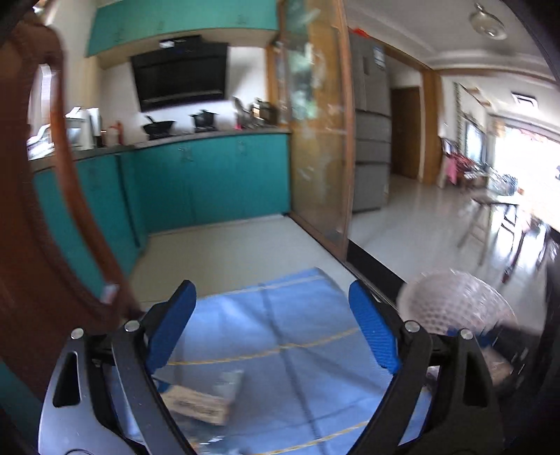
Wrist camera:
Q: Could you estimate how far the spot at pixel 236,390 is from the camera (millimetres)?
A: 220 millimetres from the camera.
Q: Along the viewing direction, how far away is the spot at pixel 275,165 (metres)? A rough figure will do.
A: Its depth is about 1.77 metres.
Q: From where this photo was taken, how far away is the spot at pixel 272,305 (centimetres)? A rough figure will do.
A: Around 37 centimetres.
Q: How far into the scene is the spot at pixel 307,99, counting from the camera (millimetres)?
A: The camera is 1335 millimetres from the spot at pixel 307,99.
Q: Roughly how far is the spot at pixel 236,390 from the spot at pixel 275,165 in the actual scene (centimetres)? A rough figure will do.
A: About 171 centimetres, straight-line.
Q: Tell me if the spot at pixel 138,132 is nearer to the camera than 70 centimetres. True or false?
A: false
